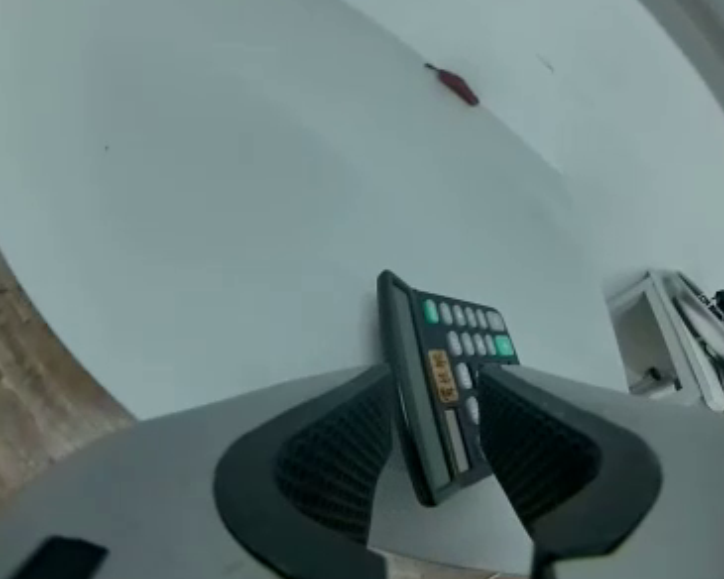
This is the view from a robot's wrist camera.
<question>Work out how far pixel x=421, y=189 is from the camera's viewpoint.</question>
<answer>approximately 12 inches</answer>
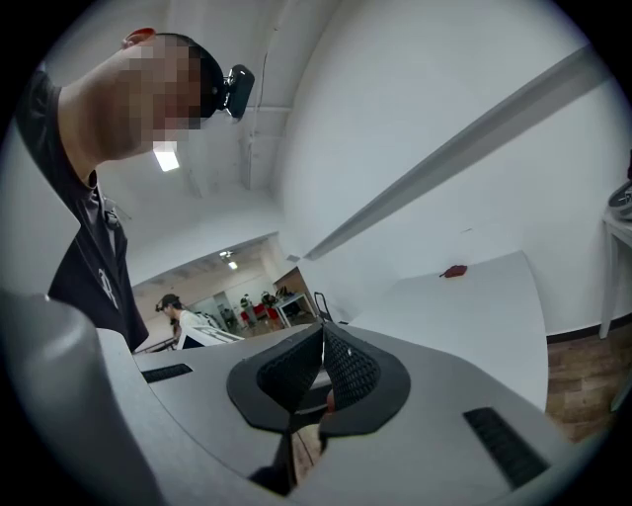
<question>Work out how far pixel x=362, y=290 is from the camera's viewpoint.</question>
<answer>approximately 63 inches</answer>
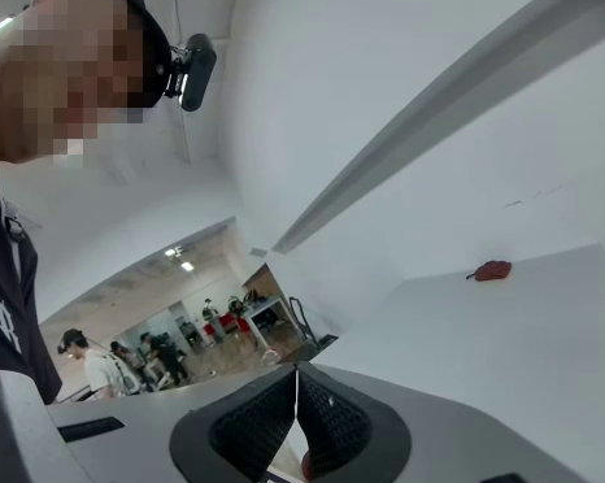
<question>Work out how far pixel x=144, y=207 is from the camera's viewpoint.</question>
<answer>approximately 68 inches</answer>
